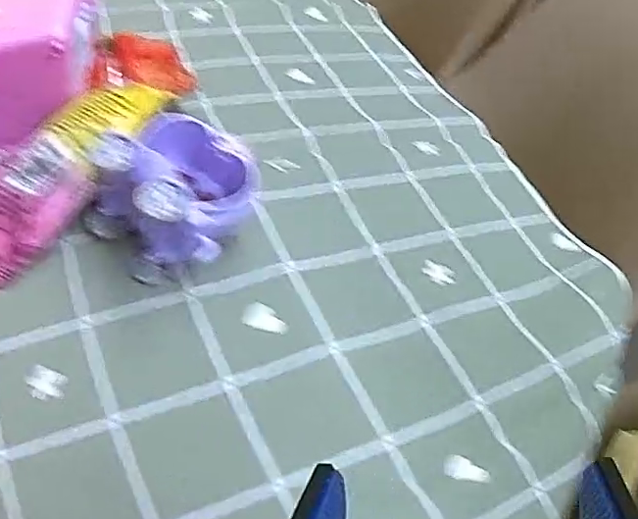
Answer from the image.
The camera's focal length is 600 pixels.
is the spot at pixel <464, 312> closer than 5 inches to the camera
No.

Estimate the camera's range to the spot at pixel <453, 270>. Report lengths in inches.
About 12 inches.

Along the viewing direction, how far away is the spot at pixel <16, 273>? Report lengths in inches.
About 10 inches.

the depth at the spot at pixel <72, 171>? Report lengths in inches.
About 10 inches.

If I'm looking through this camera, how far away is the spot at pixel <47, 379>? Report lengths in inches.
About 9 inches.

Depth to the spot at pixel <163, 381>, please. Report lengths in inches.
About 9 inches.

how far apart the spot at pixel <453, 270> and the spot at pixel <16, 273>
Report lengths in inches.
About 9 inches.

